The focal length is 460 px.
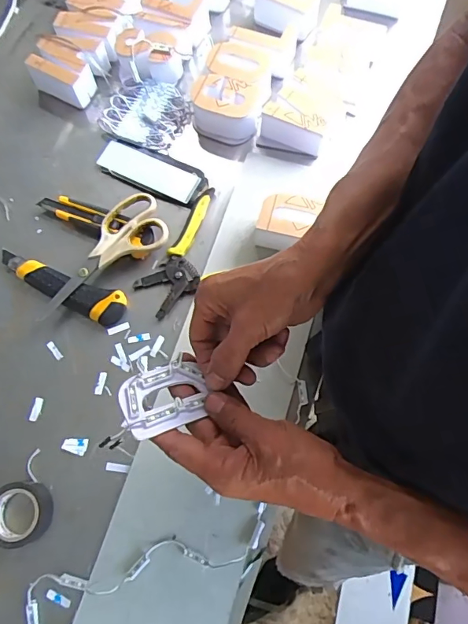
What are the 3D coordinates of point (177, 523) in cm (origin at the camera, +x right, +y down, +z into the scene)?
(-5.7, 21.3, 45.9)

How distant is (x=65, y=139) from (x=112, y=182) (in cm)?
9.9

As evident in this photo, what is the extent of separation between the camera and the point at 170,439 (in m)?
0.337

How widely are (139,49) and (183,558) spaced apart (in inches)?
24.02

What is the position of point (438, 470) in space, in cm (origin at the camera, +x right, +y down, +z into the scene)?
(12.8, 9.9, 28.8)

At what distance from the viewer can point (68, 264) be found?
0.545 meters

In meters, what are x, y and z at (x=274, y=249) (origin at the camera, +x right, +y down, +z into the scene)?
(0.049, -0.076, 0.551)

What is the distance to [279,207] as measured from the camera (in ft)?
1.712

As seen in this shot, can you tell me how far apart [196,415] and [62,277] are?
27.4cm

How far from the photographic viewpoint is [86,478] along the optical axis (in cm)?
47.7

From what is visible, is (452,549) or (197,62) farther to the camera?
(197,62)

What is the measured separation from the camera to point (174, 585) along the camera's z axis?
1.442 ft

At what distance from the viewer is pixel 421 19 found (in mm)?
673

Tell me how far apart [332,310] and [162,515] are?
269mm

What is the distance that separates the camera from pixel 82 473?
47.9cm

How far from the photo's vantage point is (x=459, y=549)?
0.974 ft

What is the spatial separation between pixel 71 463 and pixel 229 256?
0.956ft

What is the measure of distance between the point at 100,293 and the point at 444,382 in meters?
0.379

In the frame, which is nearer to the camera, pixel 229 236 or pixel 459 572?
pixel 459 572

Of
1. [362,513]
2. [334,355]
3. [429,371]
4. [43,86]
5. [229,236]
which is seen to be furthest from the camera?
[43,86]

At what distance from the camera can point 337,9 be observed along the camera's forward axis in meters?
0.613

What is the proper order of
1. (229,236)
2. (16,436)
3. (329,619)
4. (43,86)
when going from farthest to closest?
(329,619)
(43,86)
(229,236)
(16,436)

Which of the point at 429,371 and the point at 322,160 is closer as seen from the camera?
the point at 429,371
